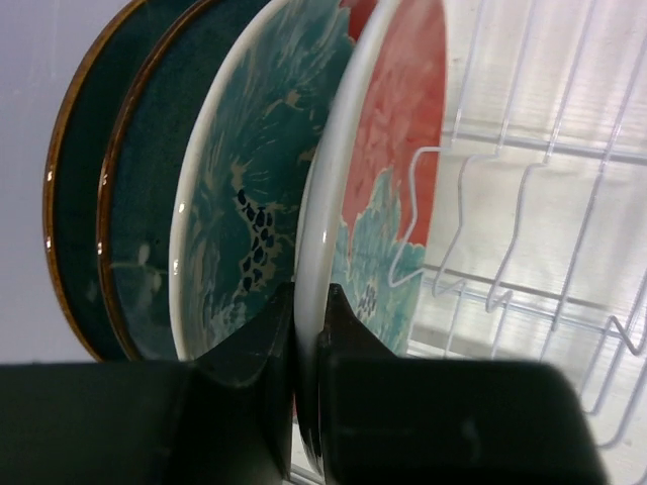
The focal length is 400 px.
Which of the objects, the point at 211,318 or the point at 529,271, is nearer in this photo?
the point at 211,318

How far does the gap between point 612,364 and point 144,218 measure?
1.025 ft

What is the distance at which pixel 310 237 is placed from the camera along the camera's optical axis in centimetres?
10.2

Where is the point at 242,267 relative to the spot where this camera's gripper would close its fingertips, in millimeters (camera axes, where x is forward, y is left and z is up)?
(12, 28, 8)

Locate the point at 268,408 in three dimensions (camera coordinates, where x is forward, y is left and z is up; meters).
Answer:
(0.070, 0.010, -0.029)

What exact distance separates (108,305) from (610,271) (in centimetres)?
29.5

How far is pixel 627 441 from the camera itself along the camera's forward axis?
0.28m

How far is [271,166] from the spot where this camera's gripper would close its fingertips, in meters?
0.05

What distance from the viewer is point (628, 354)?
0.27 m

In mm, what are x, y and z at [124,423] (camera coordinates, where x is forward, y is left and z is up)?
(31, 16, -14)

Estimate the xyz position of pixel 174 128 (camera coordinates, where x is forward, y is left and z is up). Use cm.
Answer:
(12.9, 5.0, 3.9)

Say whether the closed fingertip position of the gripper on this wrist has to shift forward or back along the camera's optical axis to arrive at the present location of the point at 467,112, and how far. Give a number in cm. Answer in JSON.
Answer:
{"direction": "forward", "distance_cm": 12.5}

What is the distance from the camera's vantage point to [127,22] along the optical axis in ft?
0.42

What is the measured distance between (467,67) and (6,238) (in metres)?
0.34

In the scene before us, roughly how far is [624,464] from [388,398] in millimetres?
362

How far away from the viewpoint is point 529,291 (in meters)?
0.28

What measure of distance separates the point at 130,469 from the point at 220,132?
10.3 centimetres

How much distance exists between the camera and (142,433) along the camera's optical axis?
0.03 m

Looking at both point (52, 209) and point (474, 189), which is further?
point (474, 189)

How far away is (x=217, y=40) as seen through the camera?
0.13 metres

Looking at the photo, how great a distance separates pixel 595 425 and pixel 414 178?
23.1cm

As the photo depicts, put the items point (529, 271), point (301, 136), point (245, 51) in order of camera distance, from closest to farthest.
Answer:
1. point (245, 51)
2. point (301, 136)
3. point (529, 271)

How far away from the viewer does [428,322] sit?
1.038 ft

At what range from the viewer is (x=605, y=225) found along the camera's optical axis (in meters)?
0.26

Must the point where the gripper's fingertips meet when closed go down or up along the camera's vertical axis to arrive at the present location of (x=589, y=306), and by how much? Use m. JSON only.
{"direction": "down", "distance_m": 0.025}

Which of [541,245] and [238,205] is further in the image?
[541,245]

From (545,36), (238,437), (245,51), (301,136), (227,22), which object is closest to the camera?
(238,437)
